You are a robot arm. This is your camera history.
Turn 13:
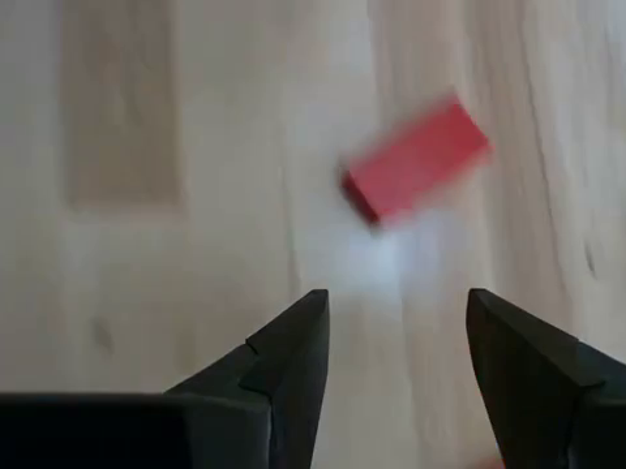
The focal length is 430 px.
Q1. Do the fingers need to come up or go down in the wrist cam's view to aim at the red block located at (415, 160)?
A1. up

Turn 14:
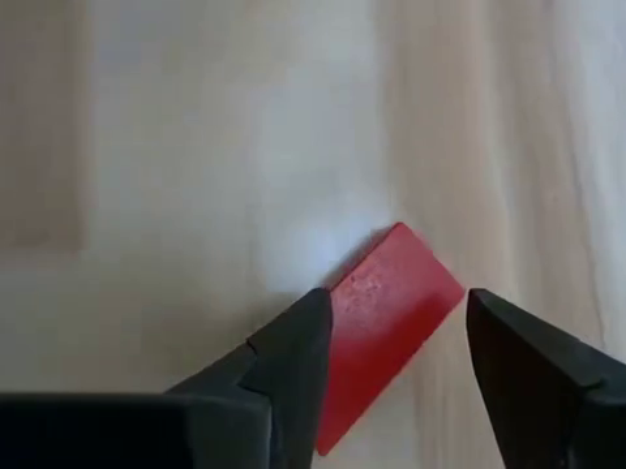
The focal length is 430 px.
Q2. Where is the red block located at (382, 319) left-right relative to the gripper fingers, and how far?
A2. left 0.1 inches

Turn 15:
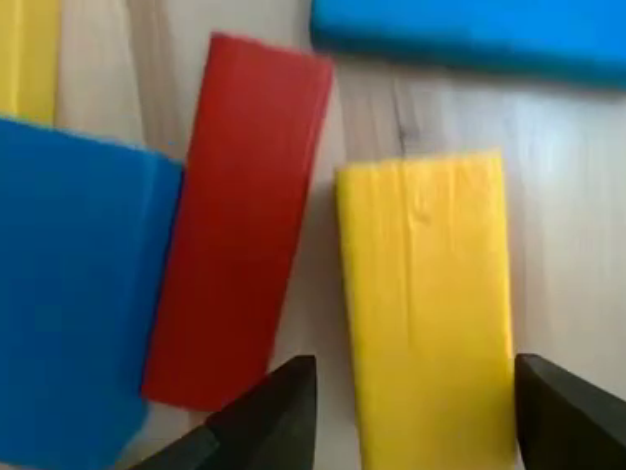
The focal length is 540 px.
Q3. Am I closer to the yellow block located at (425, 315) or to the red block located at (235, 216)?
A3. the yellow block

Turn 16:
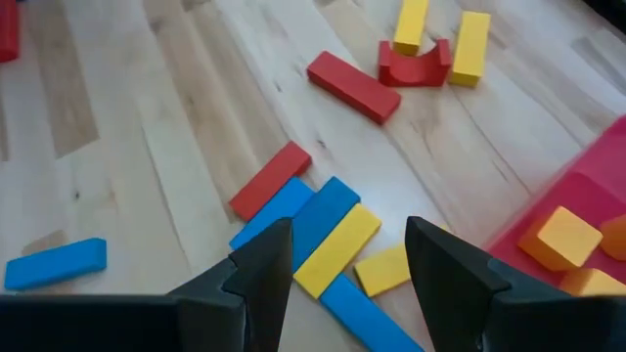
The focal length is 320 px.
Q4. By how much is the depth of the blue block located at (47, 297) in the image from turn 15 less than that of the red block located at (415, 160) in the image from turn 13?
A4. 3.3 inches

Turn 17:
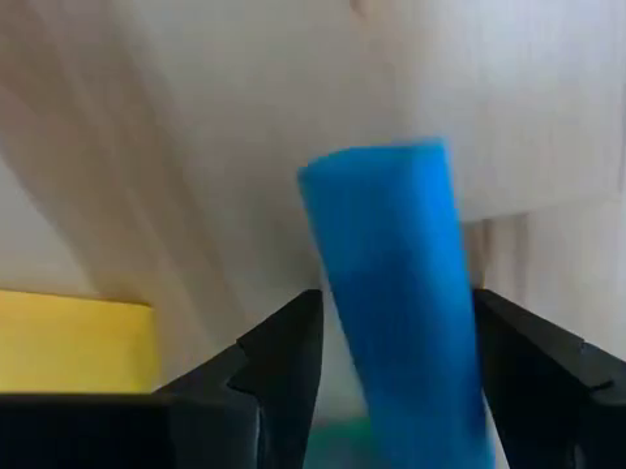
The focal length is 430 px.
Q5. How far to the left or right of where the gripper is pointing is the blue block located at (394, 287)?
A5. left 0.1 inches

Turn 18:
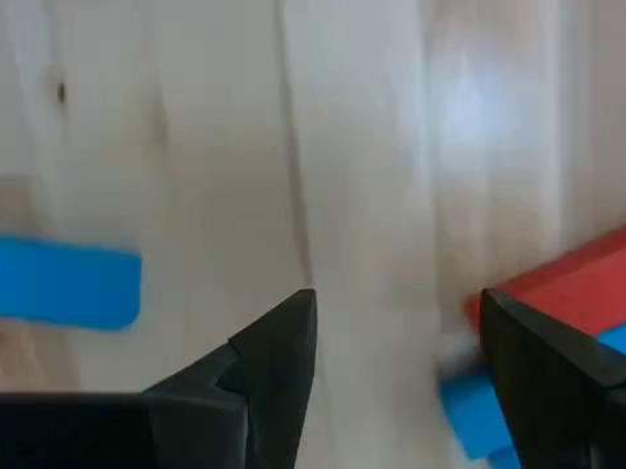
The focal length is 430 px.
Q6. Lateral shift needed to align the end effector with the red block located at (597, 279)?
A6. right 2.6 inches

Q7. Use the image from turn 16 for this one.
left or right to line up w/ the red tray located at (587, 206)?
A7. right

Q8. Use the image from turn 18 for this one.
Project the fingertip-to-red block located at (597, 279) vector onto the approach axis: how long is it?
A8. 1.0 inches

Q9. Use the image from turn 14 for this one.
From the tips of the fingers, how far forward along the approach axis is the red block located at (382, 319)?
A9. 0.3 inches

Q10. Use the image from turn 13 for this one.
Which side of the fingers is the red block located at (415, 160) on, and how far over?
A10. right 0.6 inches

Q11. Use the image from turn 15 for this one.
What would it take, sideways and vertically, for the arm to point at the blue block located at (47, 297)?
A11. left 2.6 inches, up 0.8 inches

